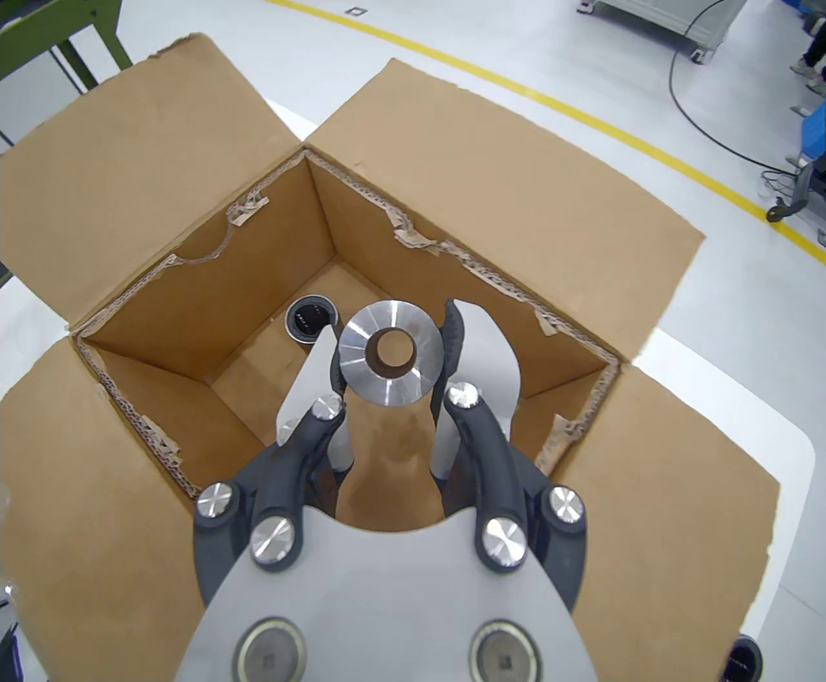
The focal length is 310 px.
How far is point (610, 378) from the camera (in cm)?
19.1
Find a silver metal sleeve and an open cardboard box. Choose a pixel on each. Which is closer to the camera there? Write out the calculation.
Silver metal sleeve: at (361, 378), depth ≈ 10.4 cm
Open cardboard box: at (386, 259), depth ≈ 30.9 cm
Compare the depths: 10.4 < 30.9
Answer: silver metal sleeve
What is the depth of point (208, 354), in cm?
31.9
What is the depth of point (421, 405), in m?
0.329
